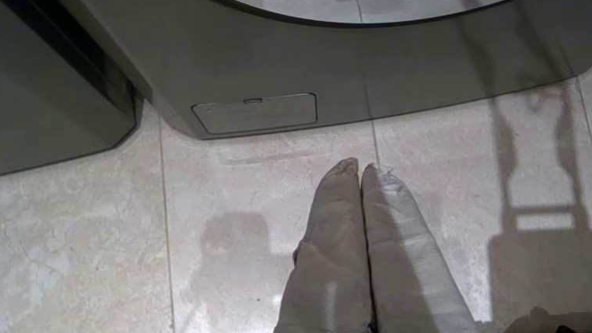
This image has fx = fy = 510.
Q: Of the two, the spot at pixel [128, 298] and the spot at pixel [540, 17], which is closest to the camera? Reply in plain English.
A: Comparing the spot at pixel [128, 298] with the spot at pixel [540, 17], the nearer to the camera is the spot at pixel [540, 17].
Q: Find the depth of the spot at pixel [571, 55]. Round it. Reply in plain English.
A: The camera is separated from the spot at pixel [571, 55] by 70 cm.
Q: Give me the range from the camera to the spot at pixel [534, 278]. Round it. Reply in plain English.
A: The z-distance from the camera to the spot at pixel [534, 278] is 73 cm.
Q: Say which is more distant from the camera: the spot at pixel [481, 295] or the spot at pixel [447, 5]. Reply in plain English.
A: Checking the spot at pixel [481, 295] against the spot at pixel [447, 5], the farther from the camera turns out to be the spot at pixel [481, 295].
